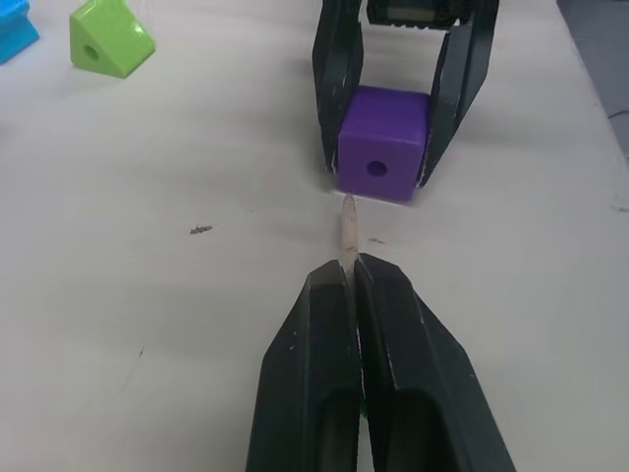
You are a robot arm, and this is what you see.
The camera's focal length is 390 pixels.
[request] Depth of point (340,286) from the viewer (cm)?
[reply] around 7.8cm
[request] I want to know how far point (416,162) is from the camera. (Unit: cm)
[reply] around 12.9cm
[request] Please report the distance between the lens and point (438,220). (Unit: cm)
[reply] around 14.4cm
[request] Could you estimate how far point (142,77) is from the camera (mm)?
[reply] around 198mm
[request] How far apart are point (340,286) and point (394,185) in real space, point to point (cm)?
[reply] around 7.0cm
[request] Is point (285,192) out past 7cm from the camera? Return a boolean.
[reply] true
